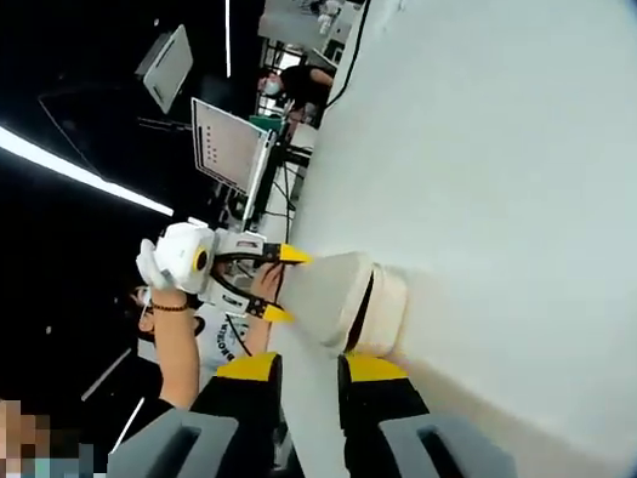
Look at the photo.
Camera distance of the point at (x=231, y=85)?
That's 162 centimeters.
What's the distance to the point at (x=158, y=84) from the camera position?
Somewhere near 217 centimeters.
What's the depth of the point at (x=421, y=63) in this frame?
Approximately 17 centimeters.
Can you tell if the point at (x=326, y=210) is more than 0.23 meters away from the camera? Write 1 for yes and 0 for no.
1
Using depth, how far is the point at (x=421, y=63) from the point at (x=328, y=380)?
My estimate is 28 centimeters.
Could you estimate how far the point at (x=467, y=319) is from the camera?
Estimated at 9 centimeters.
